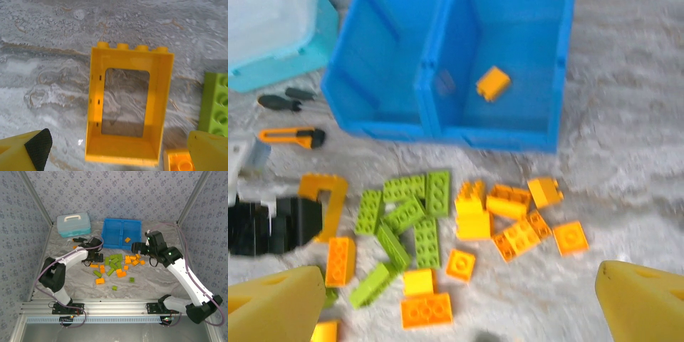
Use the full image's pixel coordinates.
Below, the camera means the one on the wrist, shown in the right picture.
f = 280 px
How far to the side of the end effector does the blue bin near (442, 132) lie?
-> left 0.7 inches
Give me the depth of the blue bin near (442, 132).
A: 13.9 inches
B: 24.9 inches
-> A
